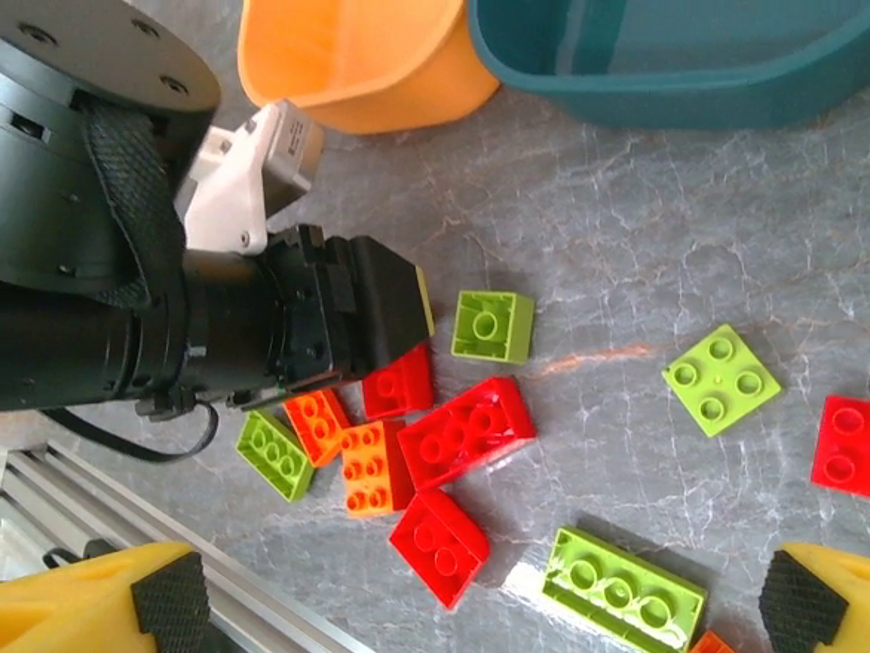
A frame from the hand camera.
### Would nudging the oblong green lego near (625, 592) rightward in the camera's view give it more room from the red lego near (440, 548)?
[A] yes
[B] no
[A]

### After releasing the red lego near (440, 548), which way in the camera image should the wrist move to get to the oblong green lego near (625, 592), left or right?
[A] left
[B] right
[B]

